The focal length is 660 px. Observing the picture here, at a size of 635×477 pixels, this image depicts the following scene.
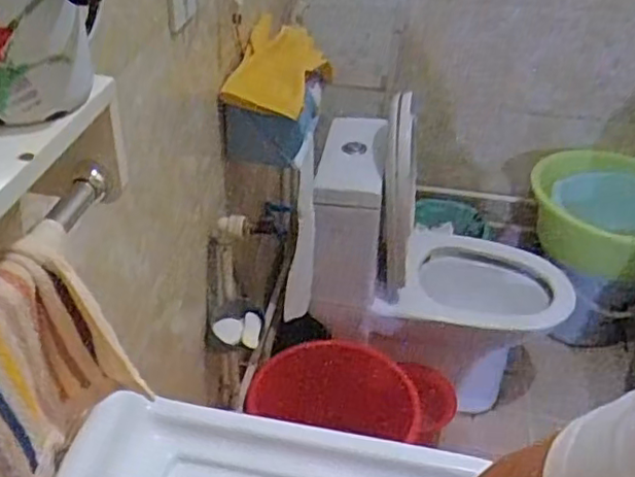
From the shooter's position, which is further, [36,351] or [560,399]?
[560,399]

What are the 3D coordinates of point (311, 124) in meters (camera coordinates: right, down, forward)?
(-0.013, -0.206, 1.217)

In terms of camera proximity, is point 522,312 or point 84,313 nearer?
point 84,313

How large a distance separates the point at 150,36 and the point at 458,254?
1.200m

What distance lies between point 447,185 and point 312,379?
2.879 ft

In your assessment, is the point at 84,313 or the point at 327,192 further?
the point at 327,192

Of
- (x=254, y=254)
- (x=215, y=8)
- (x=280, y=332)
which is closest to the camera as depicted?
(x=215, y=8)

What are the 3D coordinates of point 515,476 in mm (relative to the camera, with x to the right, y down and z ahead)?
(123, 149, 419)

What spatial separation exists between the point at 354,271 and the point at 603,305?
74.6 cm

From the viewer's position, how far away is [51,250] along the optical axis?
1.338ft

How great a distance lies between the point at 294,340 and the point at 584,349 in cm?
90.3

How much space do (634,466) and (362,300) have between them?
3.987ft

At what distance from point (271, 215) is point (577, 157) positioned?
1.161 metres

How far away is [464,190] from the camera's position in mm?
2161

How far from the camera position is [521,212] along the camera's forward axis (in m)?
2.111

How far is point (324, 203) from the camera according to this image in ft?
4.542

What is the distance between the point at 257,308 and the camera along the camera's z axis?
120.5 cm

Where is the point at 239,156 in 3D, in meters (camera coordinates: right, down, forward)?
(-0.137, -0.142, 1.147)

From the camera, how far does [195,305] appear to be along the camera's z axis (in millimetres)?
1111

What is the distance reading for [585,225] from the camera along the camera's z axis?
1.959 meters

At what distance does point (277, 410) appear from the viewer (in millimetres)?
1639

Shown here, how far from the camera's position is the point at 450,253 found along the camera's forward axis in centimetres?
178.8

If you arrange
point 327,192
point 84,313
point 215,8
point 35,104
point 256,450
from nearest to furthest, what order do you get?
1. point 35,104
2. point 84,313
3. point 256,450
4. point 215,8
5. point 327,192
